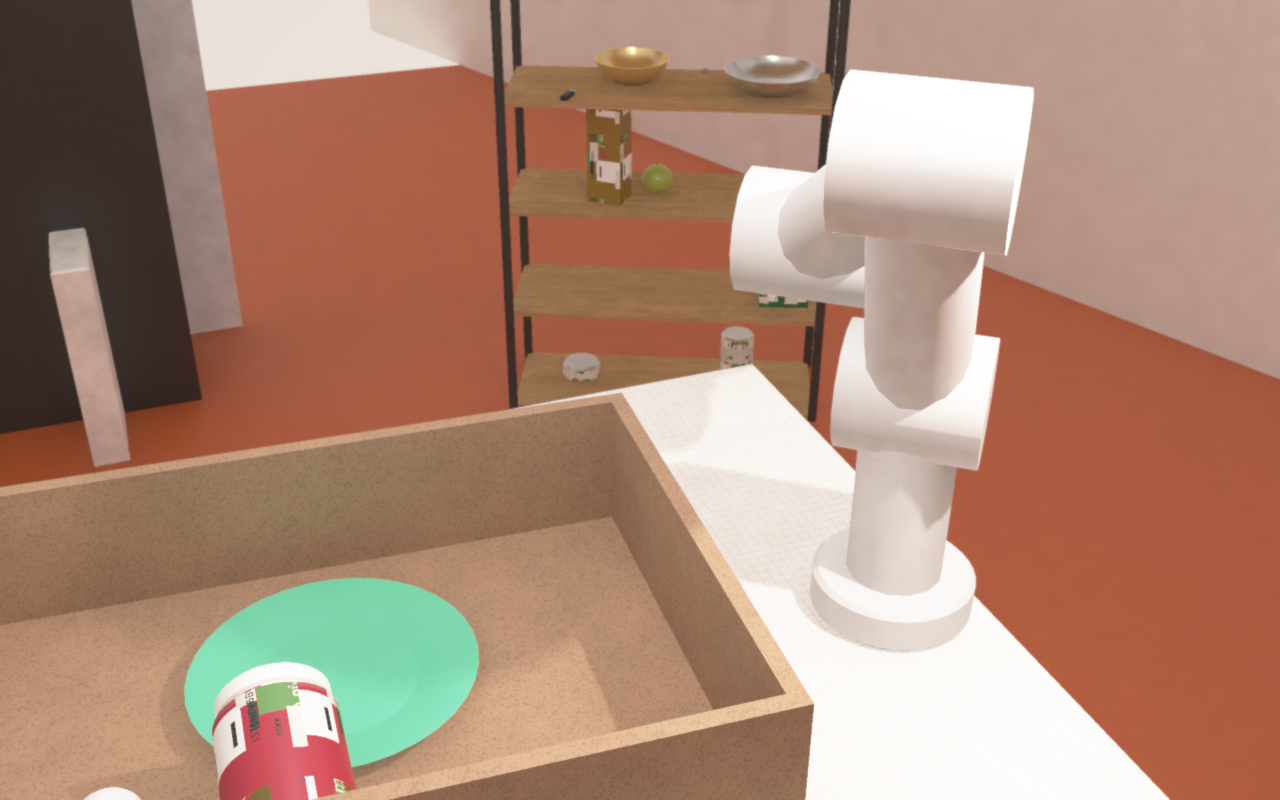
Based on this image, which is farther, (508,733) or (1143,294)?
(1143,294)

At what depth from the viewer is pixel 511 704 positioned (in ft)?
3.282

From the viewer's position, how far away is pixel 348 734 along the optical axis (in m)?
0.967

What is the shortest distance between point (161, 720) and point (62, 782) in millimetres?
78

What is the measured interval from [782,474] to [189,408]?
2.082 meters

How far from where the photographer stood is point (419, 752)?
958 millimetres

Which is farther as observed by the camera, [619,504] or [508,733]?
[619,504]

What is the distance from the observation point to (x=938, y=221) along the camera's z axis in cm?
79.0

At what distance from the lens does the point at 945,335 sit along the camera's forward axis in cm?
90.1

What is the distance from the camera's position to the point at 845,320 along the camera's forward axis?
11.211ft

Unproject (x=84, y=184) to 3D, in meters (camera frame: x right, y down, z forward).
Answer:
(-1.112, -0.432, 2.740)

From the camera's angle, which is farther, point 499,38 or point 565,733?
point 499,38

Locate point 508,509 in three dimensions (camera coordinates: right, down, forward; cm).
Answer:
(-11.2, 9.4, 117.0)

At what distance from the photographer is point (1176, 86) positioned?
123.04 inches

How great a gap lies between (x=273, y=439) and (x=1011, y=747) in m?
2.211

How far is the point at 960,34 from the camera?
352.0cm

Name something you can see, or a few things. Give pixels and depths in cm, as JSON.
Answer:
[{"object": "plate", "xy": [364, 654], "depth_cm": 104.1}]

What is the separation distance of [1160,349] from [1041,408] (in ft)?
1.502
